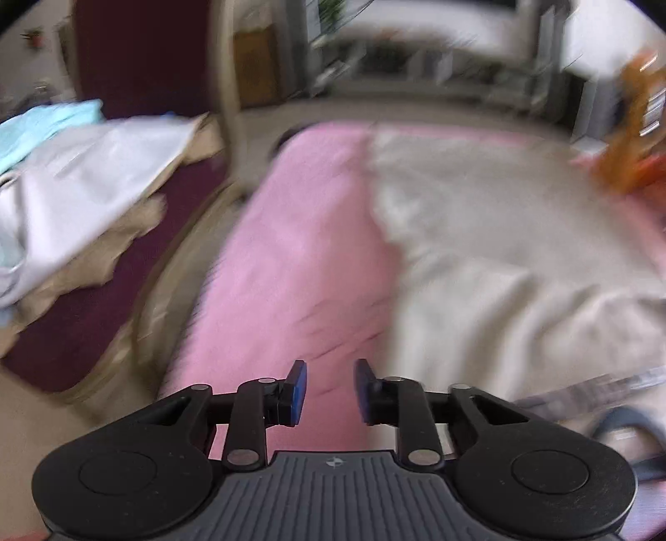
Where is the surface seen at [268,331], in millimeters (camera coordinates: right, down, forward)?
(-53, 30, 238)

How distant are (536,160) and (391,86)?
1.842 m

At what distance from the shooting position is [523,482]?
0.153 ft

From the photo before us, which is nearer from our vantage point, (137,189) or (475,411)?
(475,411)

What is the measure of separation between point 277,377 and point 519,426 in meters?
0.173

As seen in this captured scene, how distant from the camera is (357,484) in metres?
0.053

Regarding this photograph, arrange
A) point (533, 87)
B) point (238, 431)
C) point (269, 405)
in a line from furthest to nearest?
point (533, 87) > point (269, 405) > point (238, 431)

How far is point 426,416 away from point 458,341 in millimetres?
160

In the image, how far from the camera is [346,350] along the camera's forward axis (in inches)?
8.89

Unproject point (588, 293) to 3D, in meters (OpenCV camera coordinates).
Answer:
(0.271, 0.000, 0.253)

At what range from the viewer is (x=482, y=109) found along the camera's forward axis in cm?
184.2

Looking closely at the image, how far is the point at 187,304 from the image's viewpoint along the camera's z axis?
26.0 cm

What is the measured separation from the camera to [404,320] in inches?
9.31

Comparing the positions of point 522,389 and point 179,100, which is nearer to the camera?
point 522,389

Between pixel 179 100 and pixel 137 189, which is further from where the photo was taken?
pixel 179 100

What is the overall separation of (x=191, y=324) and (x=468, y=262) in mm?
263

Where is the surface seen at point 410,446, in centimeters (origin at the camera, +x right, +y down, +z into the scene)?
(1.7, 3.5, 6.5)

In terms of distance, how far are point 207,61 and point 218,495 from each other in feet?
1.589

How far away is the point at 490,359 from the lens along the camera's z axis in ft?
0.685

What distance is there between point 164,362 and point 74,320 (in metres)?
0.086

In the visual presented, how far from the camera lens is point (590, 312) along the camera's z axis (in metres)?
0.235

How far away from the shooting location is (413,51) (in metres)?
1.622

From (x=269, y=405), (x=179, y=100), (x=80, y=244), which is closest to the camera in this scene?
(x=269, y=405)
